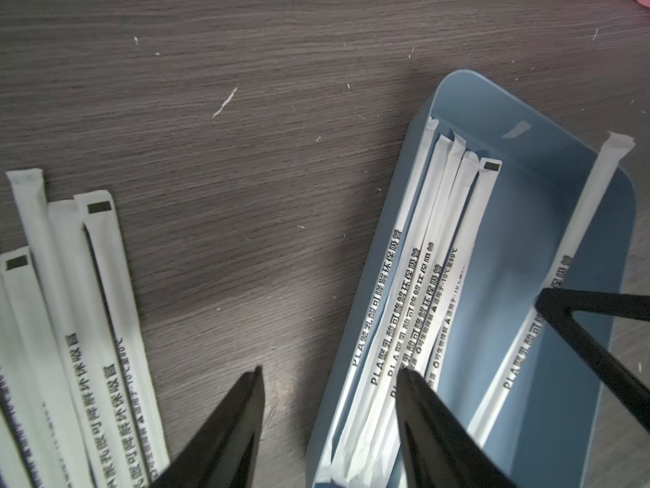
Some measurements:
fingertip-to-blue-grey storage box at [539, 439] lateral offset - Right 6.4 inches
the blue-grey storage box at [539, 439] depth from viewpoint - 8.1 inches
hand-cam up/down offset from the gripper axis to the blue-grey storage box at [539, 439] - Down 5.2 inches
